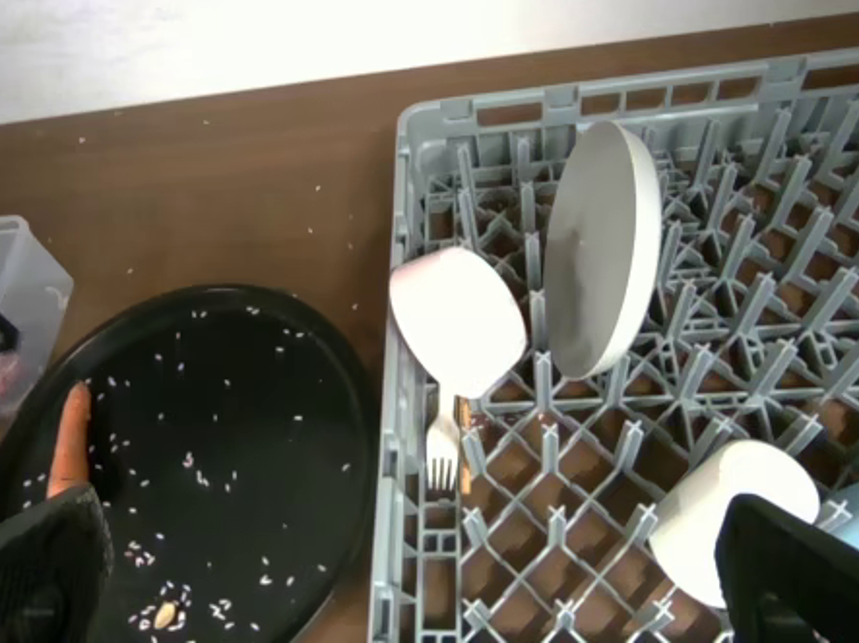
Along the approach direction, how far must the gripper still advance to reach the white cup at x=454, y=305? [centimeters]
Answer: Looks like 33.0 centimeters.
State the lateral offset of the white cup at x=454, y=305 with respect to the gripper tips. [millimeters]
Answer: About 34 millimeters to the right.
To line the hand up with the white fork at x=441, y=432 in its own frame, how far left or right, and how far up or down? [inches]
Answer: It's 1.1 inches to the right and 9.2 inches down in the gripper's frame.
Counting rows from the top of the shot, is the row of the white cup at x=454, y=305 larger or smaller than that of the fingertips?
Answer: The row number is smaller for the white cup at x=454, y=305.
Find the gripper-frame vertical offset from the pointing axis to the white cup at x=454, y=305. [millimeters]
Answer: The up/down move of the end effector in its own frame that lines it up with the white cup at x=454, y=305 is 121 millimeters down.
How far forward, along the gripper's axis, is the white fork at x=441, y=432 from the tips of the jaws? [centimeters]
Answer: Approximately 33.2 centimeters.
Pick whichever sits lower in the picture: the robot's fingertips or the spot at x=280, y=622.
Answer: In the picture, the spot at x=280, y=622 appears lower than the robot's fingertips.
